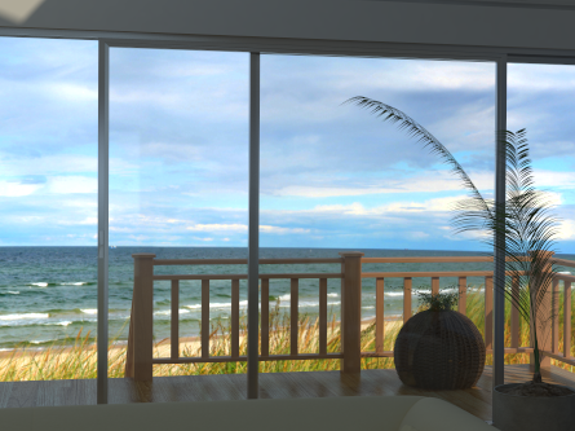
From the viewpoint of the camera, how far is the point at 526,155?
5382mm

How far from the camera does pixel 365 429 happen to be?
10.8 ft

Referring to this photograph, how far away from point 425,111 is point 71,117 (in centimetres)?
685

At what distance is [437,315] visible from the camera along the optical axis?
5857mm

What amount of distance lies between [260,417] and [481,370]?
2843 mm

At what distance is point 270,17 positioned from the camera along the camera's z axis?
5.59m

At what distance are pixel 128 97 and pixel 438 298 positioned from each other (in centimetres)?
185

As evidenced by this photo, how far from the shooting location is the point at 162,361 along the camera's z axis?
5612 millimetres

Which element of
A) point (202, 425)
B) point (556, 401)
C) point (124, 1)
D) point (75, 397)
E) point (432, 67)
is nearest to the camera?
point (202, 425)

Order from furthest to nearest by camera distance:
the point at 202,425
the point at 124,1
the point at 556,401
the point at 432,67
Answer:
the point at 432,67 → the point at 124,1 → the point at 556,401 → the point at 202,425

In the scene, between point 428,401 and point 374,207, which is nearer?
point 428,401

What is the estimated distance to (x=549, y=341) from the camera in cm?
603

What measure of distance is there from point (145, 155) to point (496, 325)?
1992 mm

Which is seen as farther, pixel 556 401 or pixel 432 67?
pixel 432 67

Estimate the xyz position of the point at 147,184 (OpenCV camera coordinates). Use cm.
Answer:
(-67, -15, 558)

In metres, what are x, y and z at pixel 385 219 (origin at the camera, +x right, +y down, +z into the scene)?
(0.50, 0.02, 5.79)

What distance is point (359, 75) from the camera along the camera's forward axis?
5747mm

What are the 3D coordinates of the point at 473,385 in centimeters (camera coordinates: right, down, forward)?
(97, 88, 590)

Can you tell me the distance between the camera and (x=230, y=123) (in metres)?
5.64

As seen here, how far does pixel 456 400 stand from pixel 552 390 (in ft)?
3.06

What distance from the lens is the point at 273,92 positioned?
5674mm

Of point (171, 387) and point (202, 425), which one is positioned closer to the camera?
point (202, 425)

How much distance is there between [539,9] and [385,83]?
897 mm
